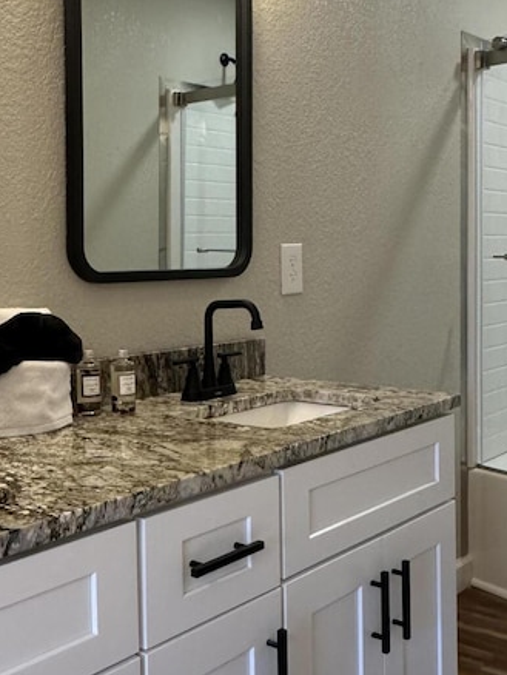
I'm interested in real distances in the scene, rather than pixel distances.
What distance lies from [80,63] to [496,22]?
2009mm

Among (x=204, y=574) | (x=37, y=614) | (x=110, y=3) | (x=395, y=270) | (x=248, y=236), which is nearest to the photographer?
(x=37, y=614)

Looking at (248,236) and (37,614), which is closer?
(37,614)

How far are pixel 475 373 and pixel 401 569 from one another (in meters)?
1.48

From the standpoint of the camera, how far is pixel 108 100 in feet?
5.67

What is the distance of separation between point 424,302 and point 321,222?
62cm

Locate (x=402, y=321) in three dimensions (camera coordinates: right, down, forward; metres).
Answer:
(0.46, -0.05, 2.68)

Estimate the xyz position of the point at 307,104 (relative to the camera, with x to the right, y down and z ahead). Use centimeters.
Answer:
(14, -61, 224)

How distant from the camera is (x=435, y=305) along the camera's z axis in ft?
9.32

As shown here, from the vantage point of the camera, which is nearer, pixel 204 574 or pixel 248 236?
pixel 204 574

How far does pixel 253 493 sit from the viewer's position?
133 cm

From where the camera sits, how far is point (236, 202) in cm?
203

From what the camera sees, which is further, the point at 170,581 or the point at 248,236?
the point at 248,236

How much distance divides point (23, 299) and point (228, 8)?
0.86 m

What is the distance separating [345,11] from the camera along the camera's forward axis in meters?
2.35

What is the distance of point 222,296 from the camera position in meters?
2.03

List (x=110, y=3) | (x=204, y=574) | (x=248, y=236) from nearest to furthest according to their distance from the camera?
(x=204, y=574) → (x=110, y=3) → (x=248, y=236)

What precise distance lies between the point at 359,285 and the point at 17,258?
1.15 meters

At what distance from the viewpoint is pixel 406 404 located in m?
1.73

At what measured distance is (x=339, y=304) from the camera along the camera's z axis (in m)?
2.40

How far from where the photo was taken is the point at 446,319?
2910 mm

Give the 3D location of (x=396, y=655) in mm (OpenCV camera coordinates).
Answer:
(273, 603, 1697)

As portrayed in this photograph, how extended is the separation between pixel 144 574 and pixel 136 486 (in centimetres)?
11
